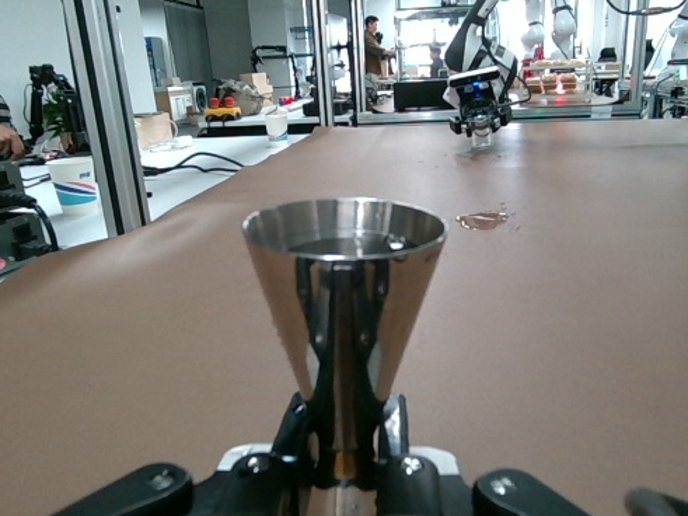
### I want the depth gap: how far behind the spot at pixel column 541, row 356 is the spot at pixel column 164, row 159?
roughly 1091 millimeters

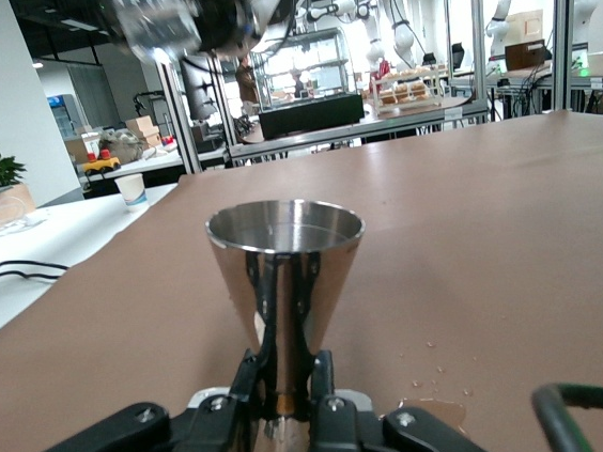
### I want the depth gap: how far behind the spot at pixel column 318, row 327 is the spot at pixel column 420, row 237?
roughly 431 millimeters

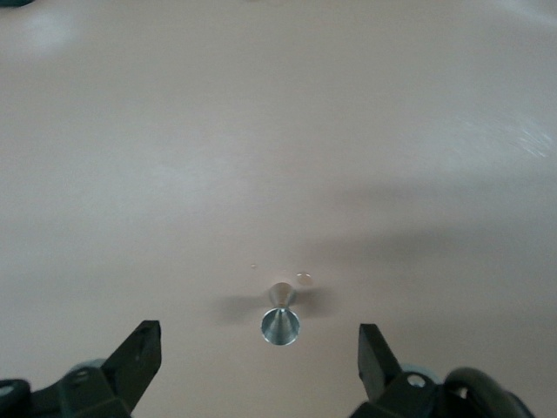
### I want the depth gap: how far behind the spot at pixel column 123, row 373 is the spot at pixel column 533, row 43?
roughly 368 millimeters

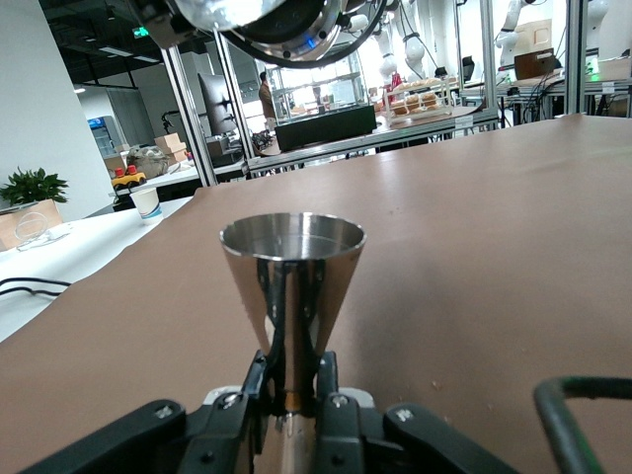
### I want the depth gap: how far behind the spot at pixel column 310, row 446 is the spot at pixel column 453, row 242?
roughly 347 millimeters

